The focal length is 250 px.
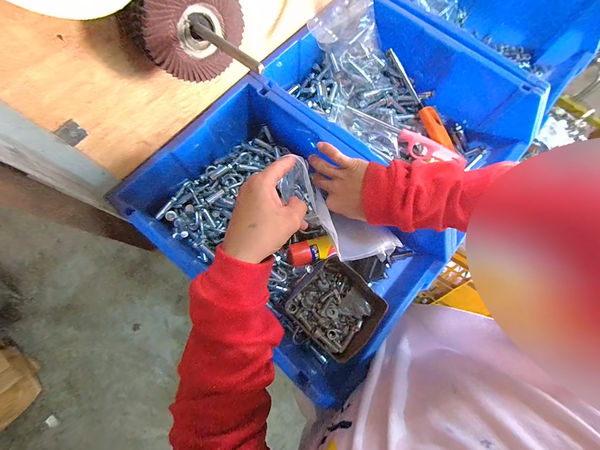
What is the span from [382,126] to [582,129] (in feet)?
3.639

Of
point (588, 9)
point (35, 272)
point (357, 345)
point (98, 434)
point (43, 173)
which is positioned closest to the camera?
point (43, 173)

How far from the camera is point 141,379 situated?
1.326 meters

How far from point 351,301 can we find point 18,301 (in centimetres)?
184.9

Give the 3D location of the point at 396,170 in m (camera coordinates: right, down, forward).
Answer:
(0.126, -0.071, 0.329)

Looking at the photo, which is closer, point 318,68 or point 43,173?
point 43,173

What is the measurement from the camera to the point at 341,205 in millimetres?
376

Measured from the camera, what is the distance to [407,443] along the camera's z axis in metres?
0.222

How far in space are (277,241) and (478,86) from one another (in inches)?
19.19

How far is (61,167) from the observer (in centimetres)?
28.9

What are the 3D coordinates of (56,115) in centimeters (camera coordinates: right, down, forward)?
(-25.2, -11.4, 26.1)

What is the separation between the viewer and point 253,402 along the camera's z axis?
0.992 feet

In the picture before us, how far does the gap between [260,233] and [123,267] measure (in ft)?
4.980

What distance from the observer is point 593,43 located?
0.525 meters

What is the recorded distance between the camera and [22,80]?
0.223 metres

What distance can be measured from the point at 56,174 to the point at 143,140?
0.353 ft

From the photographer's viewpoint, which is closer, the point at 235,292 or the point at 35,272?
the point at 235,292

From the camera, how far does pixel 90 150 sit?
0.304 metres

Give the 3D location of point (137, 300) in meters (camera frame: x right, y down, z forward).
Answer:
(-0.891, 0.412, 1.379)

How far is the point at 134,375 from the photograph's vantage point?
1312 mm

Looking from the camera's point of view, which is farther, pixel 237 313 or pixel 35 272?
pixel 35 272

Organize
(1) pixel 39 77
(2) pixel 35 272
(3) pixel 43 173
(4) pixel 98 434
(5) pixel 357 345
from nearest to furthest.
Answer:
(1) pixel 39 77 < (3) pixel 43 173 < (5) pixel 357 345 < (4) pixel 98 434 < (2) pixel 35 272

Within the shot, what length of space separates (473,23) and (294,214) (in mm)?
744
